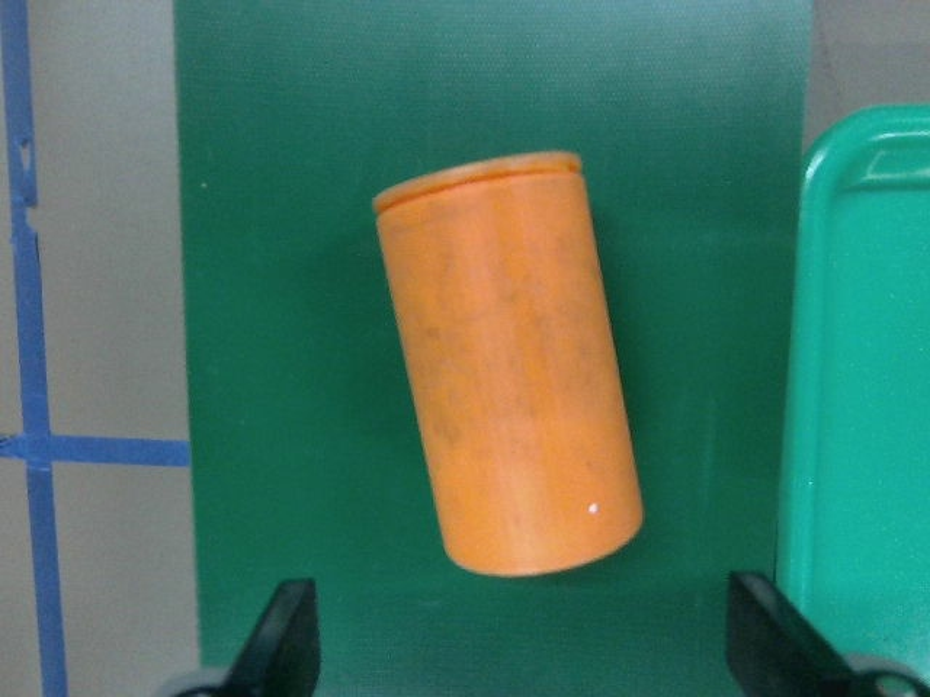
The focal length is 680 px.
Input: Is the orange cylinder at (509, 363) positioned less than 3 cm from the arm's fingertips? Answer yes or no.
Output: no
